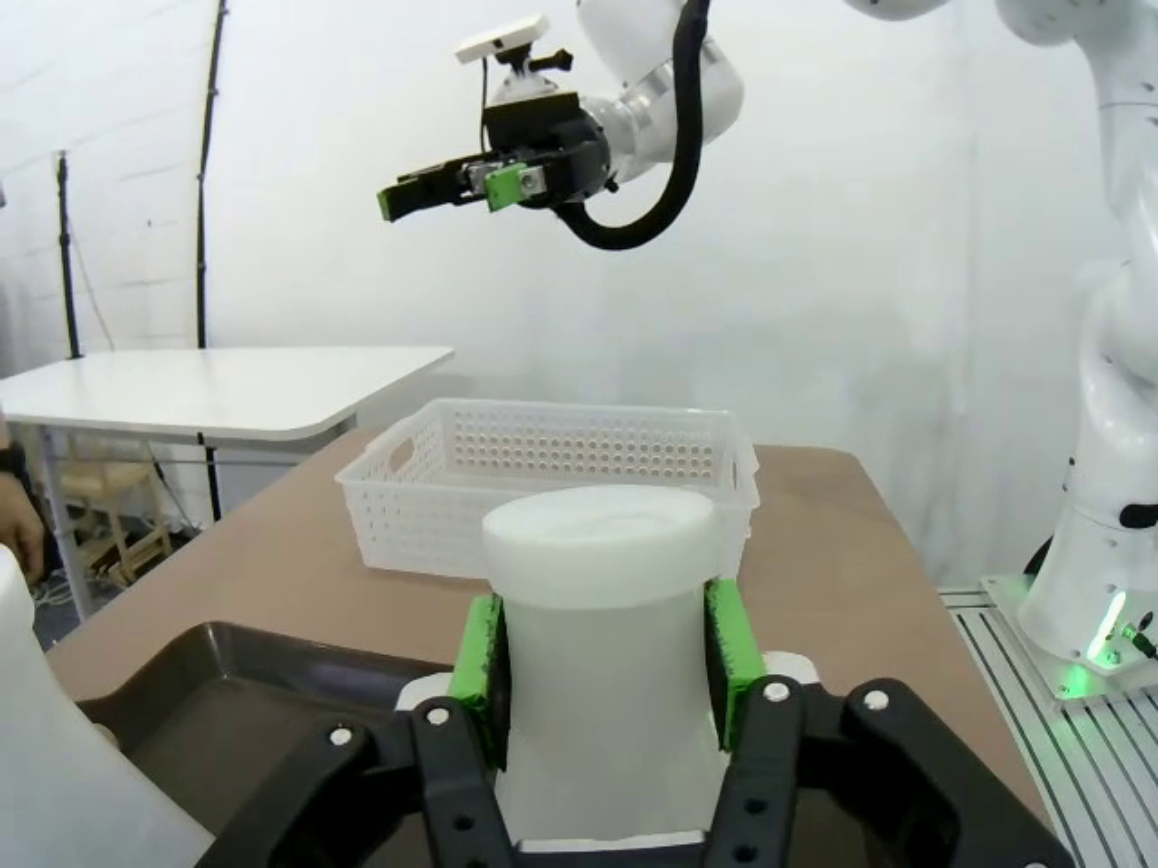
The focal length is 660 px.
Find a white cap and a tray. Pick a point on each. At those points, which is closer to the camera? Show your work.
White cap: at (601, 547), depth ≈ 11.7 cm
Tray: at (219, 706), depth ≈ 30.3 cm
Comparison: 11.7 < 30.3
Answer: white cap
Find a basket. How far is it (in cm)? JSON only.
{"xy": [456, 460], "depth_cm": 63.1}
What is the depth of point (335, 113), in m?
1.53
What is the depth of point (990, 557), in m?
1.37
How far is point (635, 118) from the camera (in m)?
0.51
